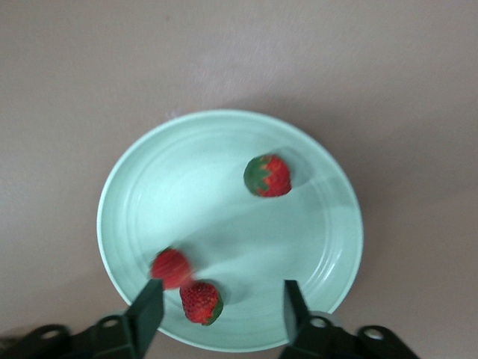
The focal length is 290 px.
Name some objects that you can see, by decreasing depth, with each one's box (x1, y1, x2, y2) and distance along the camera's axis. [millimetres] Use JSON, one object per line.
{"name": "red strawberry", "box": [150, 248, 193, 289], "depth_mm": 230}
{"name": "red strawberry", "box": [180, 280, 223, 325], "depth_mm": 229}
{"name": "light green plate", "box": [97, 111, 362, 352], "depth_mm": 227}
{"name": "red strawberry", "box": [243, 154, 291, 197], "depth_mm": 193}

